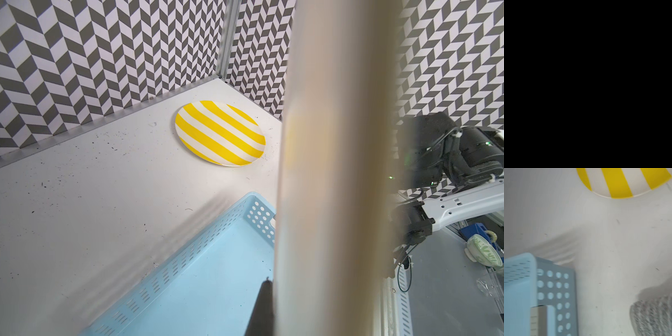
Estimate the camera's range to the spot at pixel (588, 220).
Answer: around 10.7 inches
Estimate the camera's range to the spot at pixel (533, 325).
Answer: around 6.9 inches
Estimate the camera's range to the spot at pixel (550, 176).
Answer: around 14.2 inches
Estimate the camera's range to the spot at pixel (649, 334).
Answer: around 5.9 inches
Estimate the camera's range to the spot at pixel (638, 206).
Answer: around 8.7 inches
